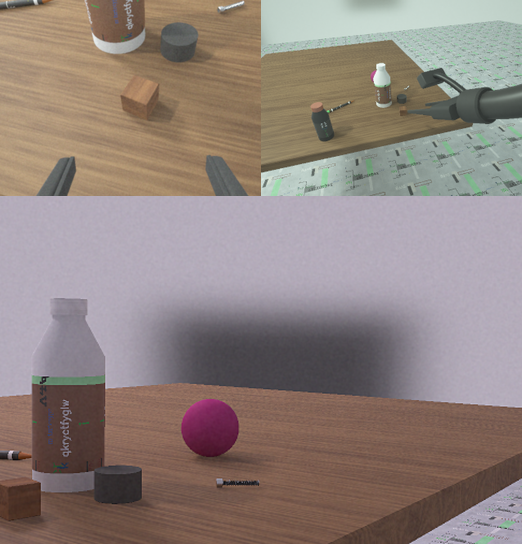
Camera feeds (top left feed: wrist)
What direction, left or right, puts the gripper in line with the pen near x=7, y=4?
left
How far must the end effector travel sideways and vertically to aim directly at the cap near x=178, y=42, in millimeters? Count right and up as positive.
+37, +30
What forward distance along the gripper's axis separates the fingertips from the bolt near x=229, y=7, in millimeters?
213
How far does the camera sit from the pen near x=7, y=4, in millimeters?
309
Going 300 millimeters along the direction the fingers point: short of the cap near x=178, y=42 still? (Y/N)
N
how far forward along the tool axis is the cube near x=140, y=97 relative to the finger tips
I need it in millimeters.
83
Which way, and how far, should the hand shift sideways to be centered on the bolt near x=229, y=7, in millimeters? Positive means right.
+108
